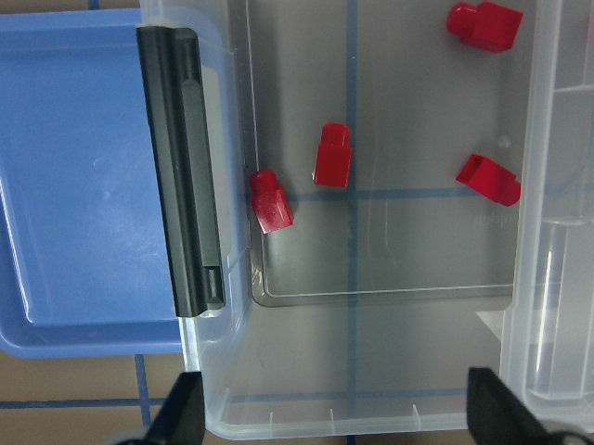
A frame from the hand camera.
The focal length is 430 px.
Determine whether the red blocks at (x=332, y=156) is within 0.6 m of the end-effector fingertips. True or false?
true

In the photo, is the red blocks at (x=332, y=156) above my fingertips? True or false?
true

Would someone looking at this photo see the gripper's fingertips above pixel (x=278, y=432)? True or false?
true

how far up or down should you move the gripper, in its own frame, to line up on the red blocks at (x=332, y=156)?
up 0.092 m

